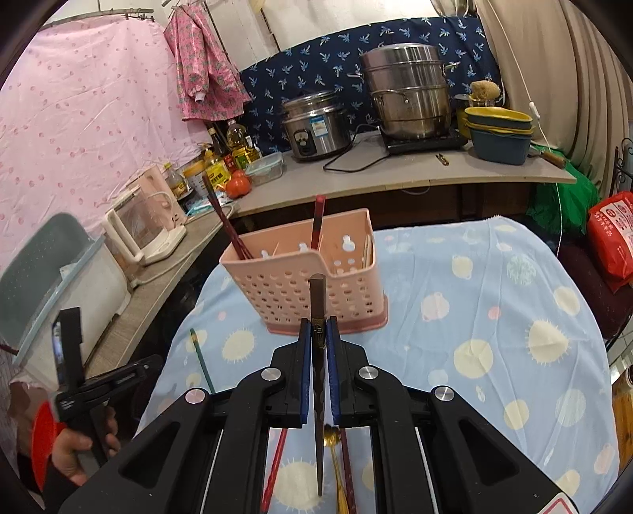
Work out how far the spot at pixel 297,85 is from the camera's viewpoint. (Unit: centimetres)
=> Maybe 90.6 cm.
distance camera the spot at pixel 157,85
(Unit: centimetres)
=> It's about 71.2 cm away.
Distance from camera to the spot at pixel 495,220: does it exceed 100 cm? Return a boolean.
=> false
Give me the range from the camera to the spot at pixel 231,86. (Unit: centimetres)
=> Somewhere near 85.4 cm.
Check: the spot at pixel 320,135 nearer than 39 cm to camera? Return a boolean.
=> false
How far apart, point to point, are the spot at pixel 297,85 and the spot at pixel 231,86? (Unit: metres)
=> Somewhere around 0.311 m.
